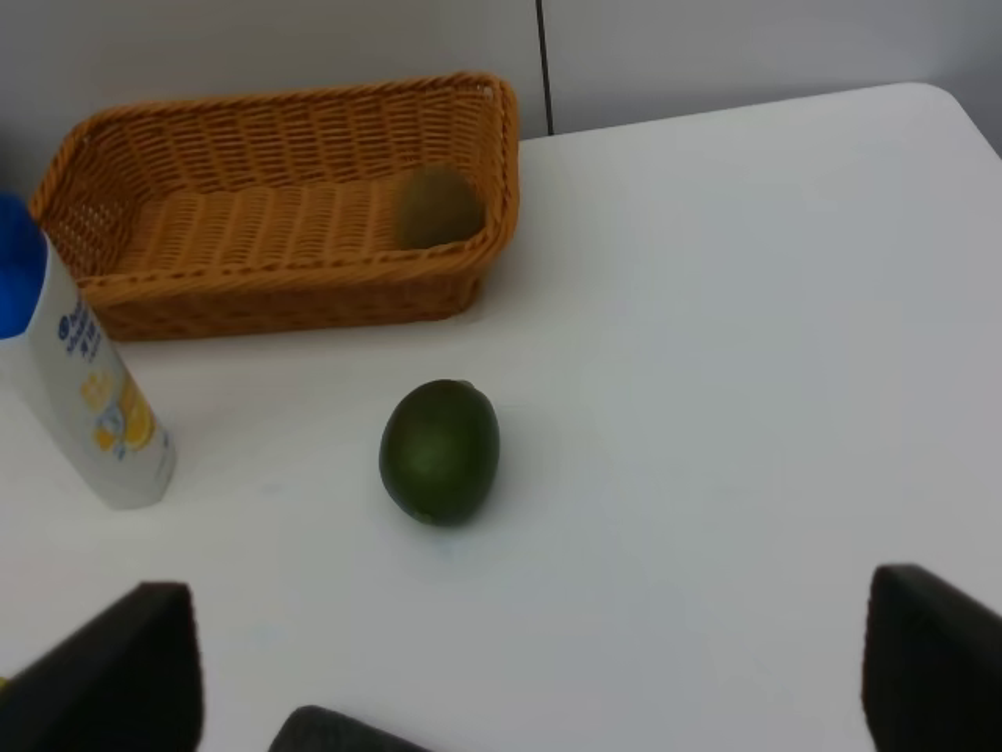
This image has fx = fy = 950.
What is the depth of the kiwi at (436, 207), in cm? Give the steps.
Physical size ≈ 4.9 cm
Endpoints: (396, 207), (482, 207)
Apparent size = 482 − 396 = 86 px
Depth = focal length × physical size ÷ apparent size = 950 × 4.9 ÷ 86 = 54.1 cm
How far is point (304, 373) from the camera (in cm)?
53.8
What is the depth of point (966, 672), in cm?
10.1
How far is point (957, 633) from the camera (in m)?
0.103
